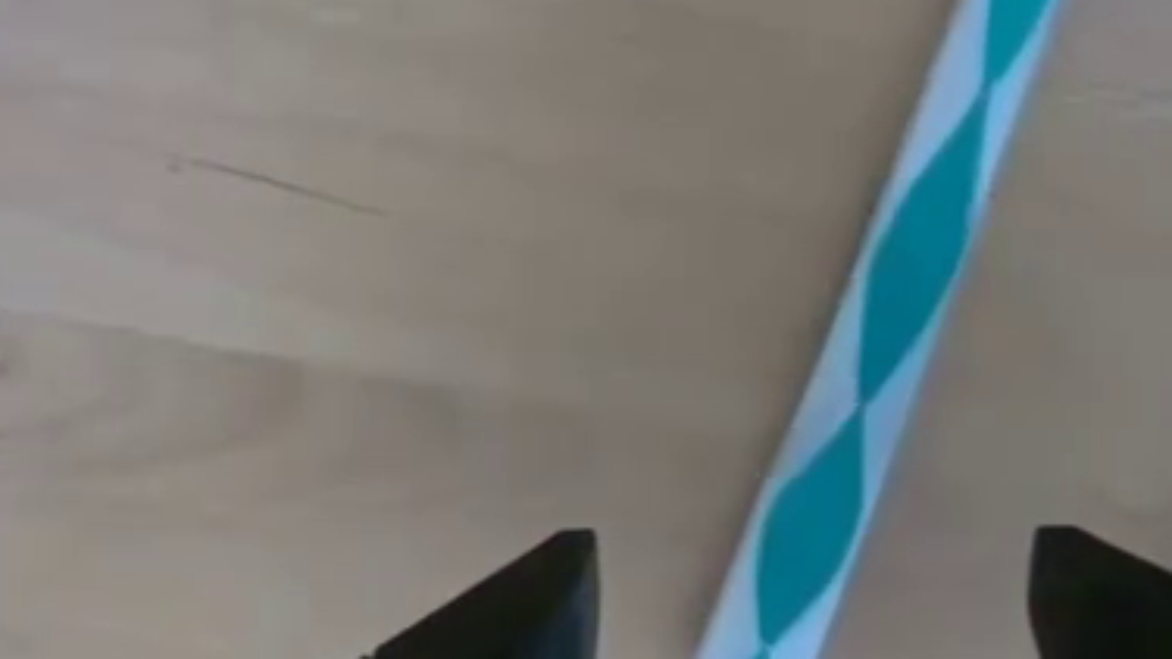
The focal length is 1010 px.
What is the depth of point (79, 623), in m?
0.136
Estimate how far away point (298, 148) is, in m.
0.105
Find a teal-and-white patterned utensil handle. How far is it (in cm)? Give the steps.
Location: (901, 282)
Edges: (860, 253), (953, 288)
Span in the image = √((953 - 860)² + (288 - 253)²) = 99 px
Real span ≈ 1.2 cm
Depth = focal length · real span / span in the image = 1010 · 1.2 / 99 = 12.2 cm
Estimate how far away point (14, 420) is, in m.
0.120
